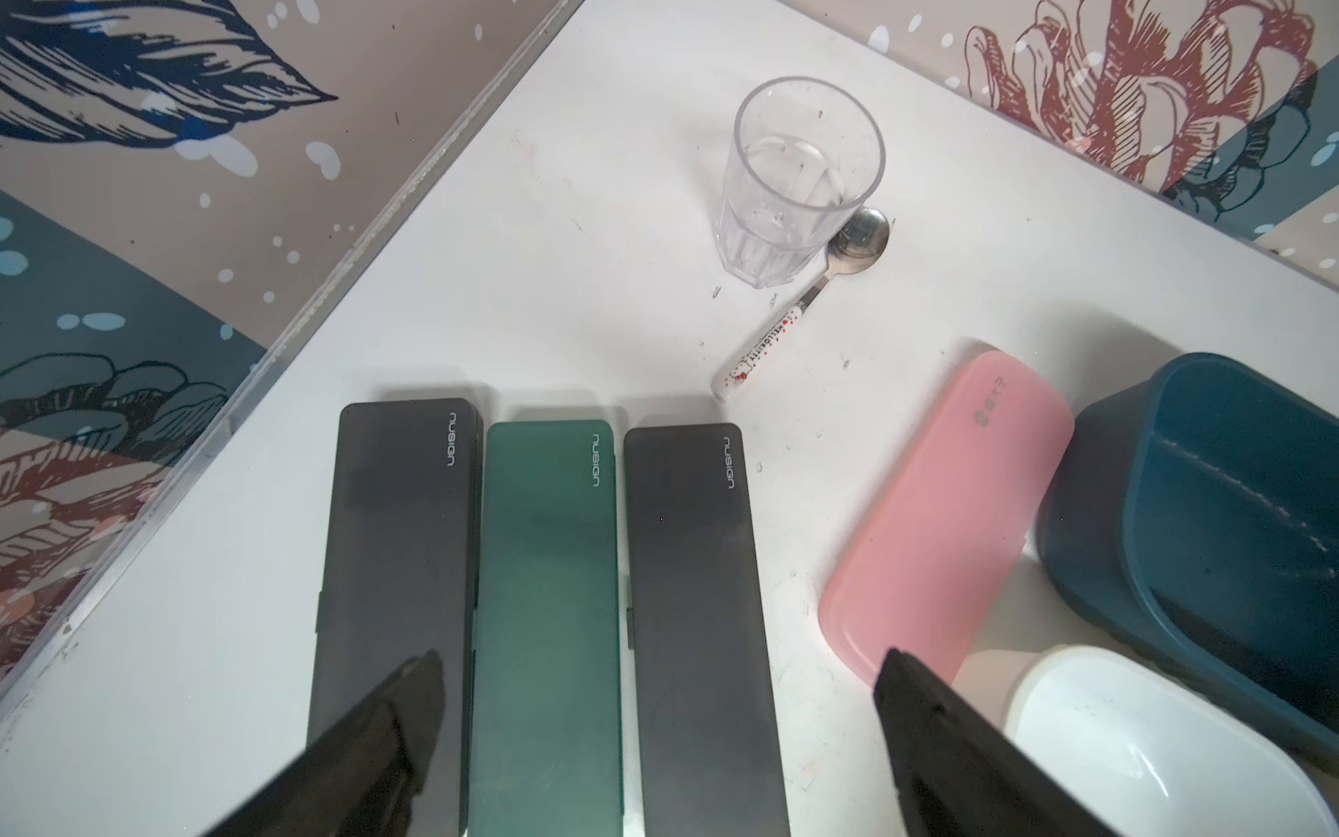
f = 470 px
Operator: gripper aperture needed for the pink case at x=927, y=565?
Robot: The estimated width of the pink case at x=927, y=565 is 8.3 cm.
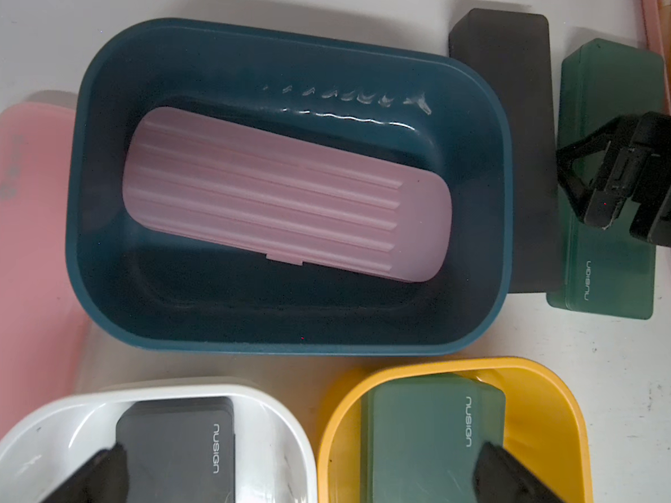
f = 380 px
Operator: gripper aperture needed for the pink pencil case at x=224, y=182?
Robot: The estimated width of the pink pencil case at x=224, y=182 is 7.4 cm.
